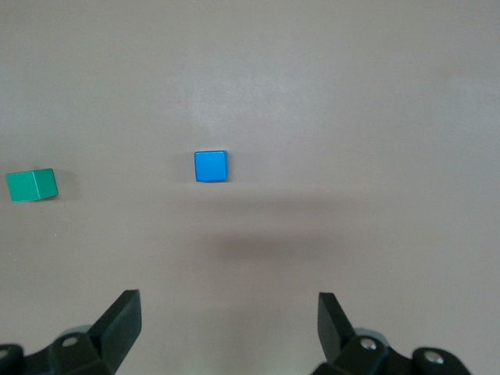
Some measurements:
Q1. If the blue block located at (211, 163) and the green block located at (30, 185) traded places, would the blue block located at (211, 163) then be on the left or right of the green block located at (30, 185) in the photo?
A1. left

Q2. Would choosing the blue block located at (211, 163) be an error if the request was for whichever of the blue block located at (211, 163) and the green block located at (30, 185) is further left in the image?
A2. yes

